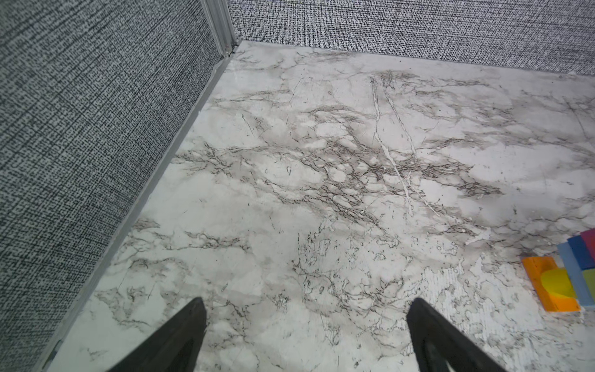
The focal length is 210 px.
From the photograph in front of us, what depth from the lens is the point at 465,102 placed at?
1.370 feet

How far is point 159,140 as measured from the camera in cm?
42.0

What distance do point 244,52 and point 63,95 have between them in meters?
0.35

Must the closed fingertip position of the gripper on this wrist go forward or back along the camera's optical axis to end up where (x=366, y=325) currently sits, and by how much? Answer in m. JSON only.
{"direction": "forward", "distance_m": 0.154}

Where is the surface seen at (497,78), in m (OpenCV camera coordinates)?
(0.410, -0.228, 0.447)

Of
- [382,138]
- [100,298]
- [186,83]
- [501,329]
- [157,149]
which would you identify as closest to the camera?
[501,329]

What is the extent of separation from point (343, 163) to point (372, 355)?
0.25 meters

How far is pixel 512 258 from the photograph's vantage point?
0.920 feet

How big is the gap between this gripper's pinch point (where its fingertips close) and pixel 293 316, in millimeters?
185

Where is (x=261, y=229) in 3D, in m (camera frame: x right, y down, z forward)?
(-0.065, 0.053, 0.305)

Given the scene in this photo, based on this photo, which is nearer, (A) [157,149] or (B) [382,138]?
(B) [382,138]

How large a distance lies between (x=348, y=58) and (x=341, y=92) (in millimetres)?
116

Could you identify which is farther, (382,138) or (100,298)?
(382,138)

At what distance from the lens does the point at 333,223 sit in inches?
12.08

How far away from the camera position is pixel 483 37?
1.521 ft

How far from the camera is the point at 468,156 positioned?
0.36 meters

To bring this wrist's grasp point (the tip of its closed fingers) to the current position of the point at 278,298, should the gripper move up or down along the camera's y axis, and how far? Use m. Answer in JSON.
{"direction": "down", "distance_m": 0.076}

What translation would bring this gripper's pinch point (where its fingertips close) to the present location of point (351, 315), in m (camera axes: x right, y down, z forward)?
(0.056, 0.091, 0.159)

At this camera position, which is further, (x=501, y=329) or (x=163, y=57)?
(x=163, y=57)

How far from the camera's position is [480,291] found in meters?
0.26

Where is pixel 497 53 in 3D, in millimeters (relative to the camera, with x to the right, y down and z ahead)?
(440, -298, 479)

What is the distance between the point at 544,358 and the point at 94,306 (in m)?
0.54

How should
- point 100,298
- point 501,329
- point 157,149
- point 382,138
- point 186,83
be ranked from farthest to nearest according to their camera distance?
point 186,83
point 157,149
point 382,138
point 100,298
point 501,329

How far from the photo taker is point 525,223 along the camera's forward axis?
0.30 meters

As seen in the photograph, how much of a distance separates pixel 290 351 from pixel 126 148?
39.6 centimetres

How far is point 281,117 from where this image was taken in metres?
0.41

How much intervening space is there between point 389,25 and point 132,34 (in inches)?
20.17
